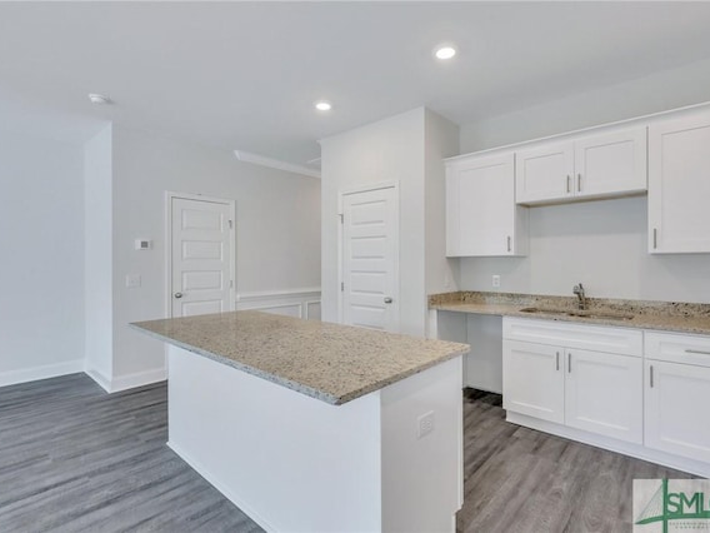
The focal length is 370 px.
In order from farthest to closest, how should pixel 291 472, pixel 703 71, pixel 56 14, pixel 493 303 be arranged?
pixel 493 303 > pixel 703 71 > pixel 56 14 > pixel 291 472

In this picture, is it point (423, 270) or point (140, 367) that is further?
point (140, 367)

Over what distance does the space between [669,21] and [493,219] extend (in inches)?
65.0

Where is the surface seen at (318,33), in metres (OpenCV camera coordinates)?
(-0.22, -1.40, 2.24)

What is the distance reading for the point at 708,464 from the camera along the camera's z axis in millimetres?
2178

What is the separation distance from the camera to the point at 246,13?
205cm

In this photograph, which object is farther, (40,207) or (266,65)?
(40,207)

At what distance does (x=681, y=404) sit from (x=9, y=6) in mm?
4415

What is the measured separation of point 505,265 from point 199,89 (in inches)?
121

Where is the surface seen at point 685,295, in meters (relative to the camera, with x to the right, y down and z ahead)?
(2.38, 0.21, 2.64)

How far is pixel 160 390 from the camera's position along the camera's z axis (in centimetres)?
379

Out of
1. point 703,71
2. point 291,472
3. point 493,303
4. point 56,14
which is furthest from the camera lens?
point 493,303

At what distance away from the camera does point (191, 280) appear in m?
4.36

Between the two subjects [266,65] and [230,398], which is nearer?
[230,398]

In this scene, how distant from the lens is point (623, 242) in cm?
289

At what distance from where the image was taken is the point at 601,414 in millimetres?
2523

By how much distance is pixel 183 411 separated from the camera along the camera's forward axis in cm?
251

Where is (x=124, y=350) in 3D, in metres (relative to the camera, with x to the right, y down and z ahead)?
(-2.35, 0.86, 3.84)

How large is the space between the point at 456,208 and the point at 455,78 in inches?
45.2

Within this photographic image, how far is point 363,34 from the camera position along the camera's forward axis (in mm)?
2249

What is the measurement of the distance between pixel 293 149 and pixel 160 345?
272cm

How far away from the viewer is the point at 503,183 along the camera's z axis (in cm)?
323

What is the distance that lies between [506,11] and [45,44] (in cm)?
277
